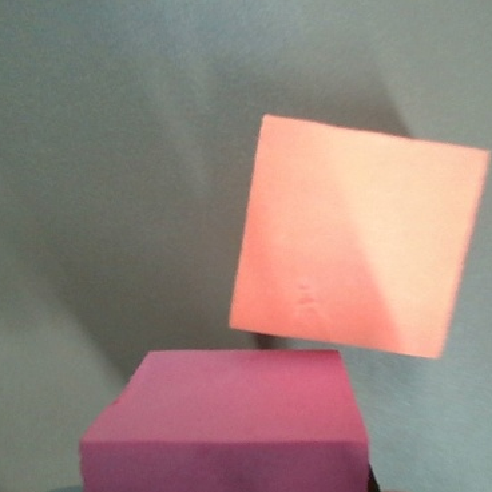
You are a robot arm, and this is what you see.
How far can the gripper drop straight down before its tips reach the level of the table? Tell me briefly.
The tips are 5.3 cm up.
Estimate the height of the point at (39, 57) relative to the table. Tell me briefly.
Its height is 0.0 cm.
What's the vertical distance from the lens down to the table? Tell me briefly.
The camera is at 20.0 cm.
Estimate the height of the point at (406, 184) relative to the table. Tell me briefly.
It's 6.0 cm up.
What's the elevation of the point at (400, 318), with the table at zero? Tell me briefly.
It's 6.0 cm up.
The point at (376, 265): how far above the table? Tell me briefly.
Its height is 6.0 cm.
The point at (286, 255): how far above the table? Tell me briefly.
It's 6.0 cm up.
